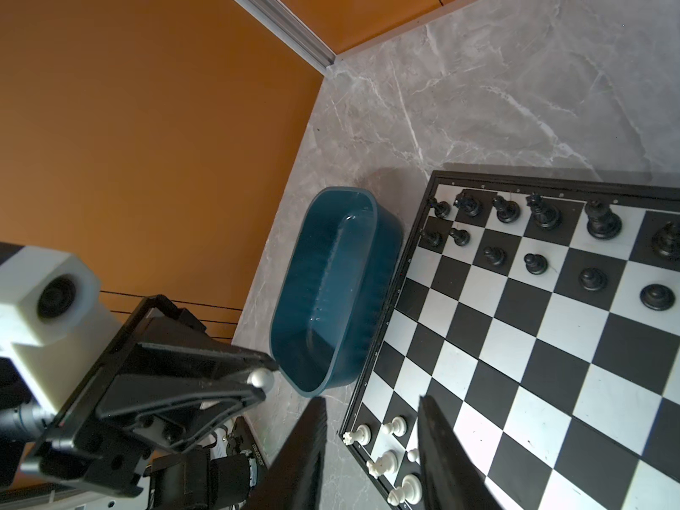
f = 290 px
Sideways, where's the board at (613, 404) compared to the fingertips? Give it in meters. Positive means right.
0.159

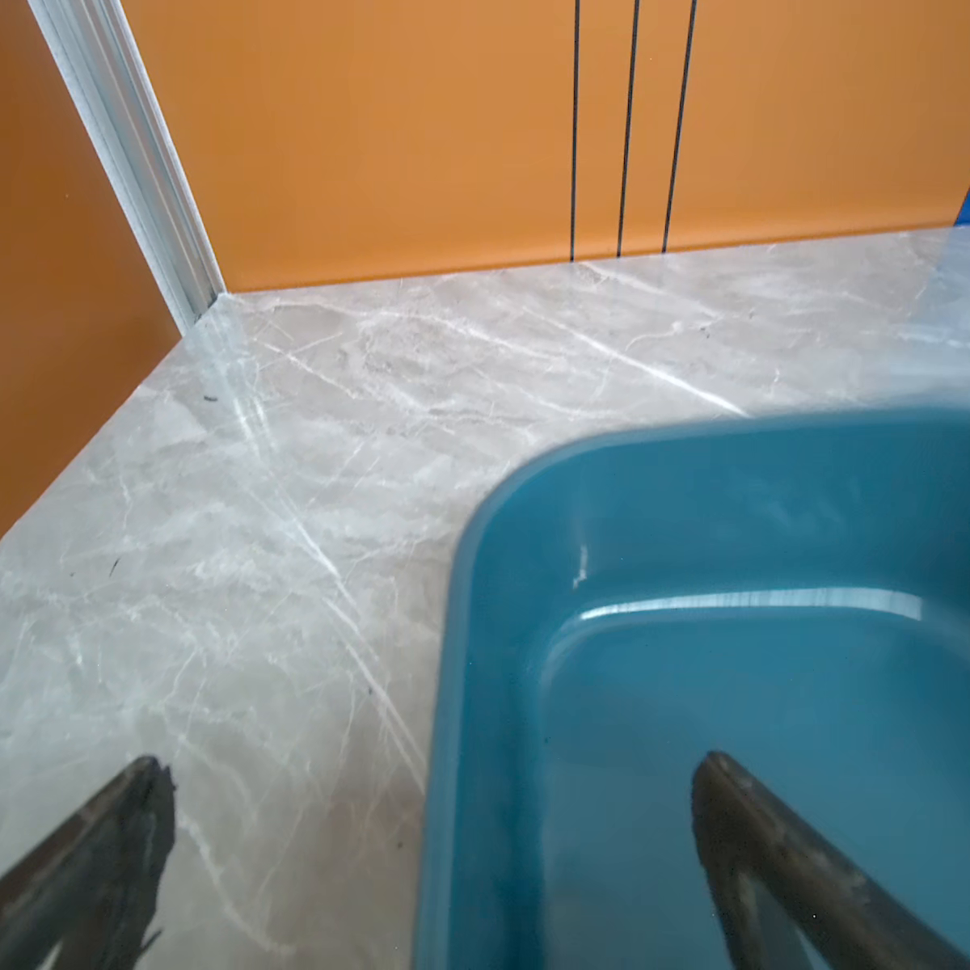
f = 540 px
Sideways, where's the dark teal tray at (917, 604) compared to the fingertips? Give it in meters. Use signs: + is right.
0.148

